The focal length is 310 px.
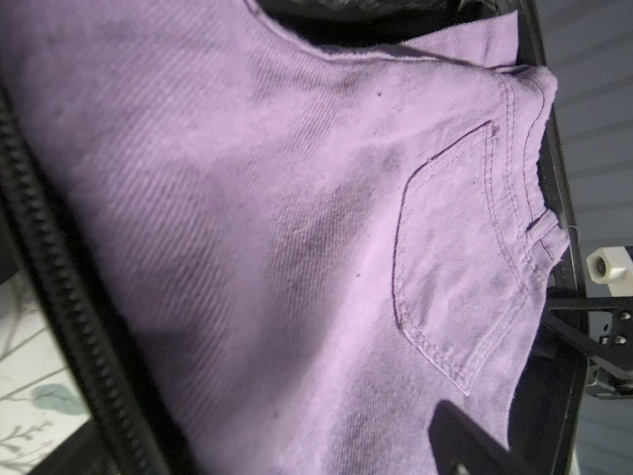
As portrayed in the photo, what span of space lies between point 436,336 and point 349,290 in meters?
0.080

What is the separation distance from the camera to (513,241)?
27.0 centimetres

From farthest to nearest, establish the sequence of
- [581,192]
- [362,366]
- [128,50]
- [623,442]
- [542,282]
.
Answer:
[623,442] → [581,192] → [542,282] → [362,366] → [128,50]

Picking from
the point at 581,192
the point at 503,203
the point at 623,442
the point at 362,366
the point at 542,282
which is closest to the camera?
the point at 362,366

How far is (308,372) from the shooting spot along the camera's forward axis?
13.5 cm

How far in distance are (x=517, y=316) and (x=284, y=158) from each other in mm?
247

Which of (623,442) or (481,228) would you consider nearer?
(481,228)

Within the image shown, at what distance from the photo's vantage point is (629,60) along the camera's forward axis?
51.2cm

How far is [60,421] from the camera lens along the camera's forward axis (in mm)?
120

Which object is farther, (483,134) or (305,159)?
(483,134)

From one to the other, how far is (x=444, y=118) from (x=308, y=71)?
0.339 ft

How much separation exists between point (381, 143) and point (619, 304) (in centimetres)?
27.9

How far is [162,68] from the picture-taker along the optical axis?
0.226ft

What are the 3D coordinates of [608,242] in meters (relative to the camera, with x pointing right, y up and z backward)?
(0.475, -0.008, -0.583)

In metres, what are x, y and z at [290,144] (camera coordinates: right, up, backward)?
(-0.011, 0.033, -0.120)

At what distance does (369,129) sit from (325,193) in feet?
0.124

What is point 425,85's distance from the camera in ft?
0.556

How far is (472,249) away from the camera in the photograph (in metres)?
0.230

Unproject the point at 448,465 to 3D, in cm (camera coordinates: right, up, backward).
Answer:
(3.5, -5.8, -9.0)

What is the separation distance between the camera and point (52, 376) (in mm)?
119

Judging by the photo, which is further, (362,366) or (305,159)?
(362,366)

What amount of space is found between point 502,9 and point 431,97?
0.105 meters

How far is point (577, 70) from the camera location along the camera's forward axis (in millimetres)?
548
